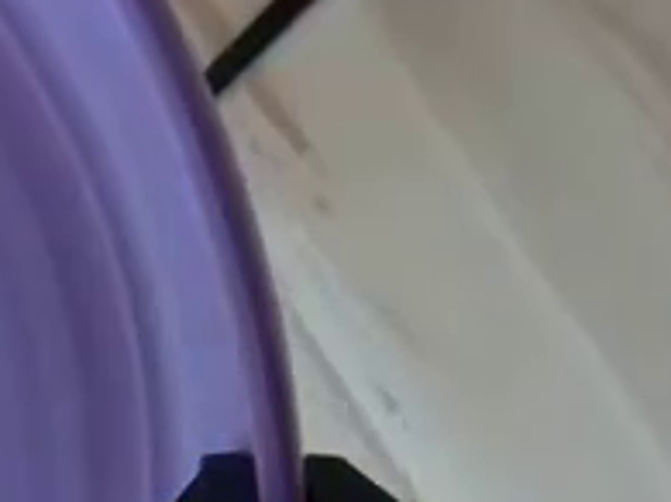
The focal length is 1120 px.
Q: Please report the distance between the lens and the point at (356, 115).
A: 38.3 cm
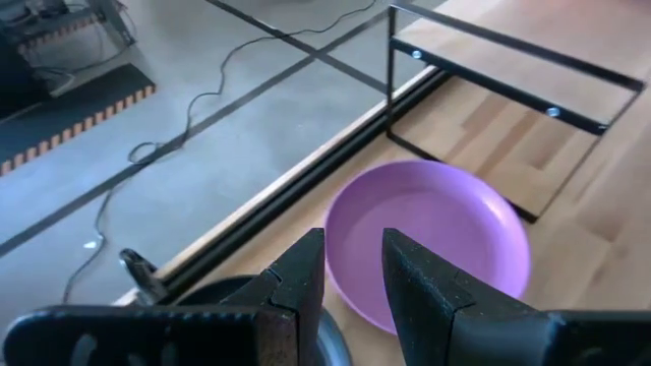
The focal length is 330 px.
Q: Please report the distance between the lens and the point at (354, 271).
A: 33.3 cm
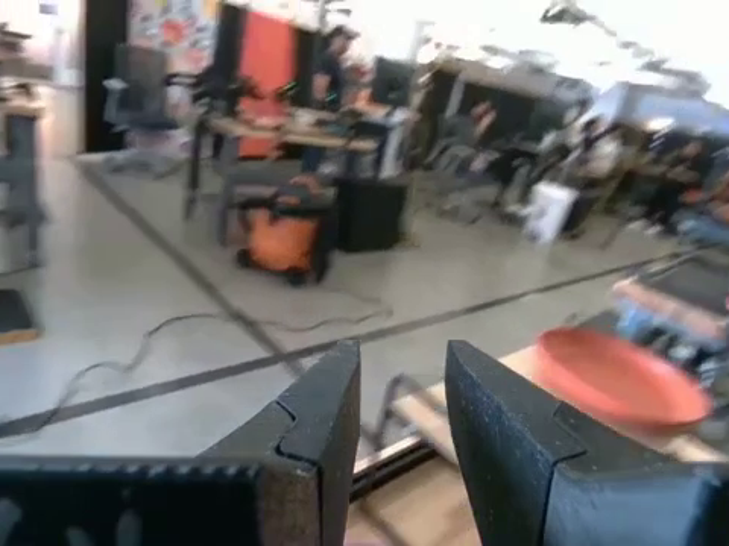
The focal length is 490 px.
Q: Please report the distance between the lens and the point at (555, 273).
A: 487.1 cm
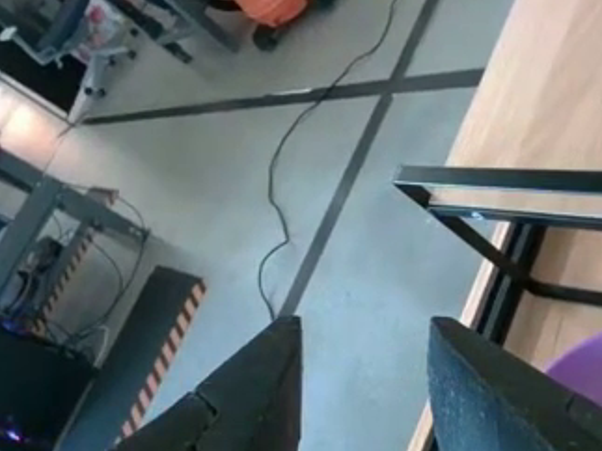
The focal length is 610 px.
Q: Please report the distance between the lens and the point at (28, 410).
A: 261.6 cm
